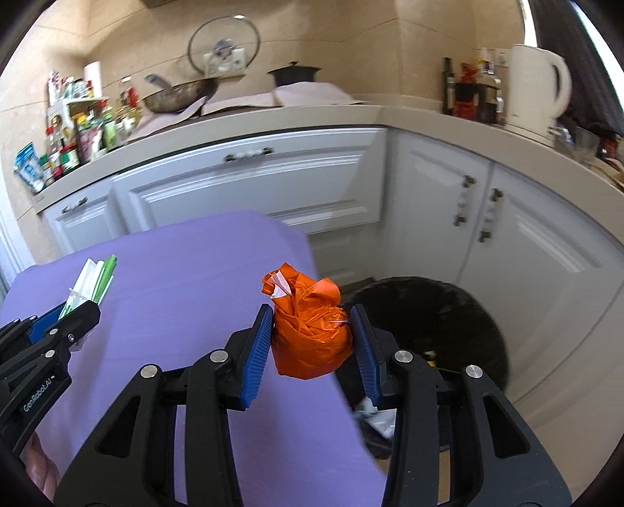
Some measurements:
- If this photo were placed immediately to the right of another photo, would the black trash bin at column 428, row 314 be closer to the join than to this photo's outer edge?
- no
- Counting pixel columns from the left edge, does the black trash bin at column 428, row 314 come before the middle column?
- no
